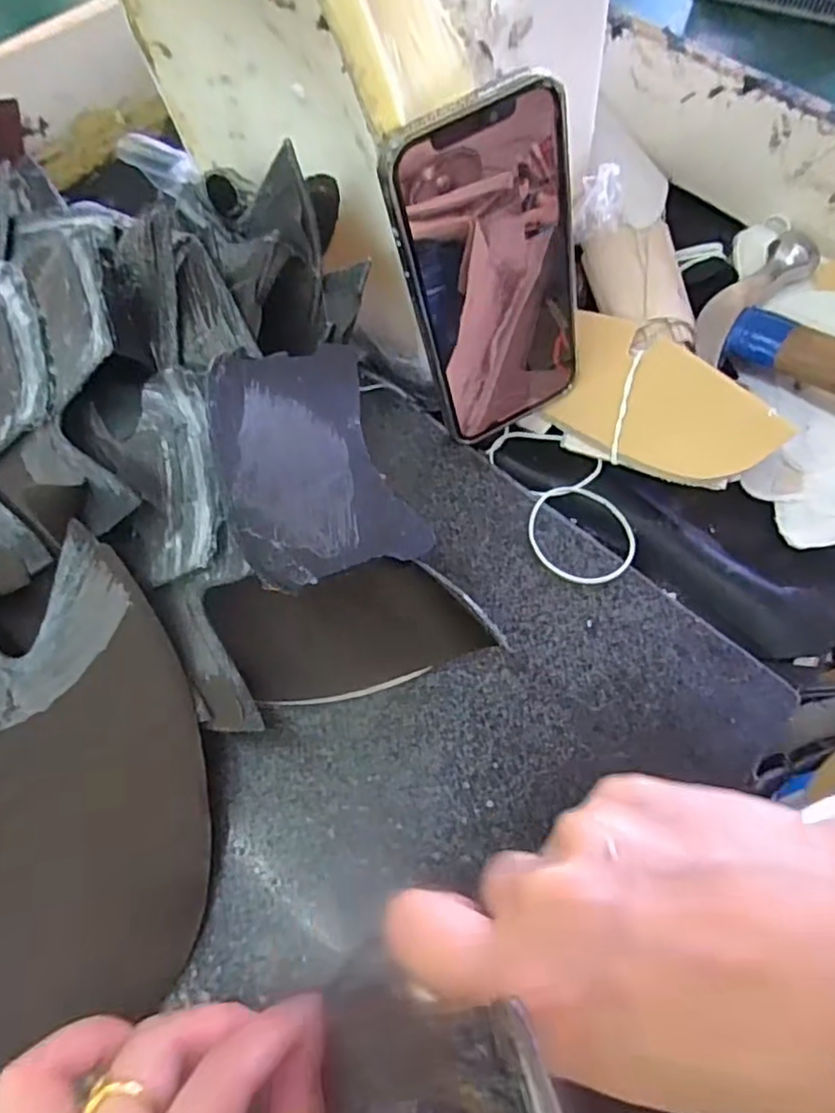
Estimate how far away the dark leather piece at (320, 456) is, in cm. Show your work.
Opposite edges: (236, 355), (292, 590)
True span parallel to the image plane: about 8.7 cm
Span in pixels = sqrt((292 - 236)^2 + (590 - 355)^2) = 242 px
Focal length: about 660 px
Distance = focal length * true span / span in pixels = 660 * 8.7 / 242 = 23.7 cm
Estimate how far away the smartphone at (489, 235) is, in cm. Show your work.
Opposite edges: (463, 98), (541, 406)
True span parallel to the image plane: about 13.7 cm
Span in pixels = sqrt((541 - 463)^2 + (406 - 98)^2) = 318 px
Distance = focal length * true span / span in pixels = 660 * 13.7 / 318 = 28.4 cm
